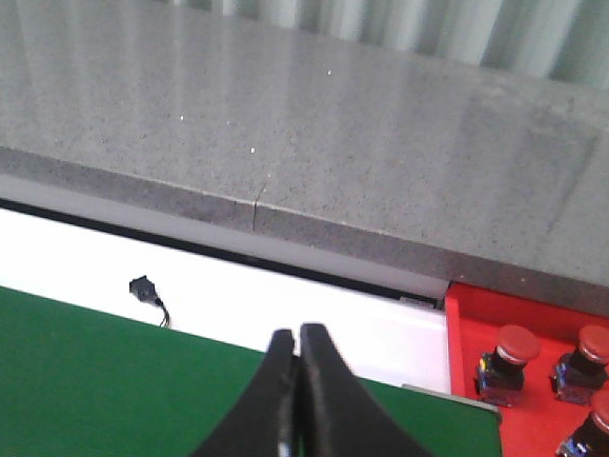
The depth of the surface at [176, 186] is 0.553 metres.
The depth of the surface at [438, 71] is 0.926 metres.
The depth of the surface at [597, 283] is 0.501 metres.
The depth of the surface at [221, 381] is 0.390 metres.
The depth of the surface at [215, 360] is 0.403 metres.
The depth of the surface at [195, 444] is 0.349 metres.
